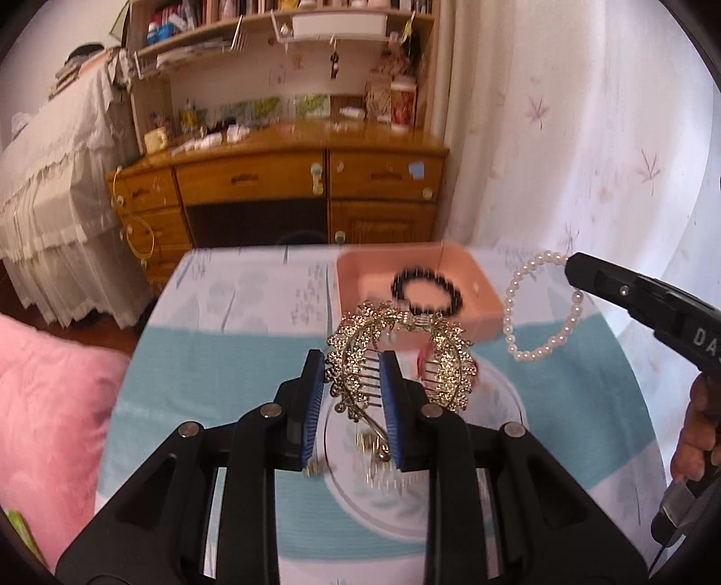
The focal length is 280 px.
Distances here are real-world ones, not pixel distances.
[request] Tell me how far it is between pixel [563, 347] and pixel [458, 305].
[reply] 6.6 inches
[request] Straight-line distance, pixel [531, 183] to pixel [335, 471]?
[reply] 23.0 inches
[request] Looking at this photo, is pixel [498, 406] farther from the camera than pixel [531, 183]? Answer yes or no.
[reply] No
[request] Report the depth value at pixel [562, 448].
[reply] 7.4 inches
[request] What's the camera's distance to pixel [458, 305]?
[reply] 13.4 inches
